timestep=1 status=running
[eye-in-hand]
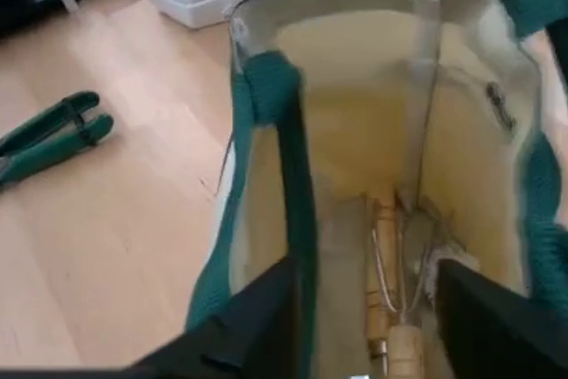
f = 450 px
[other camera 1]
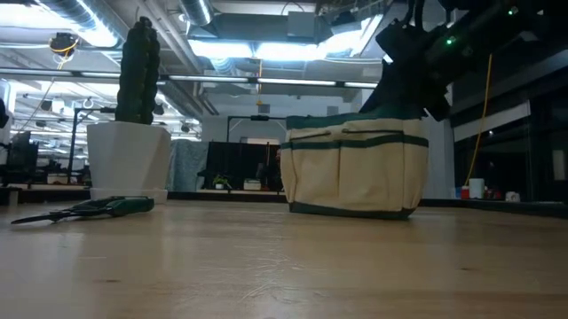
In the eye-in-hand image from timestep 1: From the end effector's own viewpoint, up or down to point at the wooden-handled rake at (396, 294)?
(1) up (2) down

2

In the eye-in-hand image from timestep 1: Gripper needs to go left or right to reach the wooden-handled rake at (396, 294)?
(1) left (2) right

2

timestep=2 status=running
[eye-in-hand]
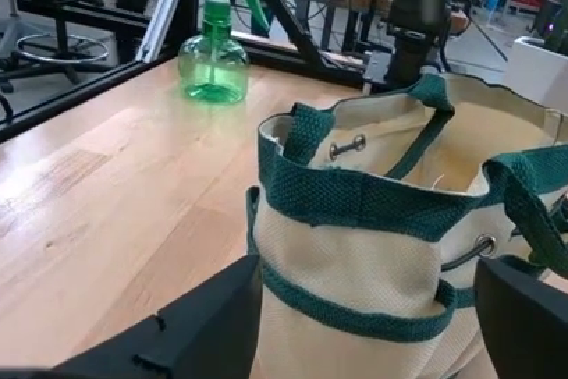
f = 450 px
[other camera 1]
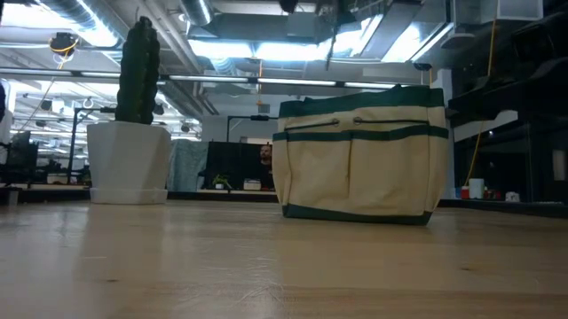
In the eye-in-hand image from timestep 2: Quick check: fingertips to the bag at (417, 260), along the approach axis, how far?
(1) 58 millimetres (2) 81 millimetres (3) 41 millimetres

3

